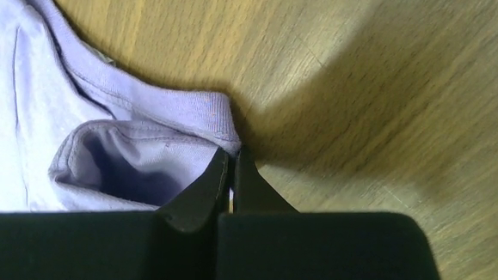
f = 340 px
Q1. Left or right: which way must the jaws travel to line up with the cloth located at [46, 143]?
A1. Left.

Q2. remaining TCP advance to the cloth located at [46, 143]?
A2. About 0.051 meters.

